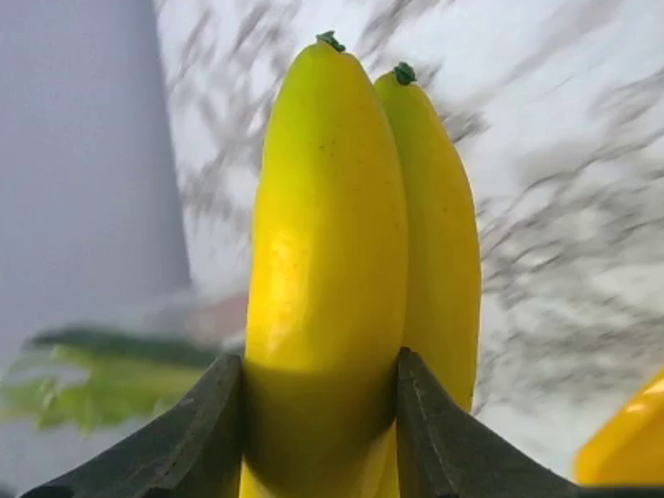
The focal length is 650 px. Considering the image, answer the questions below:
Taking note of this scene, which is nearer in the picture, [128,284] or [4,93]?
[4,93]

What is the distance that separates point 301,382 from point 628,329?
25.5 cm

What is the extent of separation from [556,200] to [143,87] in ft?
2.222

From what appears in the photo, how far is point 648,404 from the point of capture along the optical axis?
0.828 ft

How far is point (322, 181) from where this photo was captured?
0.124 metres

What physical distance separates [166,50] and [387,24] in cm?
45.2

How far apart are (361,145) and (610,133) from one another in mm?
234

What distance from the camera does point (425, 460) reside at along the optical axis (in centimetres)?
8.5

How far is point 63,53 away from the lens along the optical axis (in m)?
0.833

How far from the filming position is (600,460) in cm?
27.6

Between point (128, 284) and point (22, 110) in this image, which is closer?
point (22, 110)

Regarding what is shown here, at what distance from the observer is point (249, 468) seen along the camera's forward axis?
5.22 inches

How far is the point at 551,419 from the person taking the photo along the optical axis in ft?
1.234

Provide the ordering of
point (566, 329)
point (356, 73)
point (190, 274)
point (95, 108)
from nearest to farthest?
point (356, 73) < point (566, 329) < point (95, 108) < point (190, 274)

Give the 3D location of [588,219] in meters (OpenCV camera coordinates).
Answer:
(0.134, -0.015, 0.337)

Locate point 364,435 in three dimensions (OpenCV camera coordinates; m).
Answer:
(0.007, 0.038, 0.131)

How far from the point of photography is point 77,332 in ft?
1.225

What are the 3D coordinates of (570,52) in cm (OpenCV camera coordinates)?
(12.2, -10.1, 33.2)

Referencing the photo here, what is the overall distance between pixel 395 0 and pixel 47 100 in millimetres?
551

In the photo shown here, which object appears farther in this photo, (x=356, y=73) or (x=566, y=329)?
(x=566, y=329)

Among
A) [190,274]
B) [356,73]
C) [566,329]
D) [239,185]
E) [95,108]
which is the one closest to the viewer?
[356,73]

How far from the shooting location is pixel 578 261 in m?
0.346
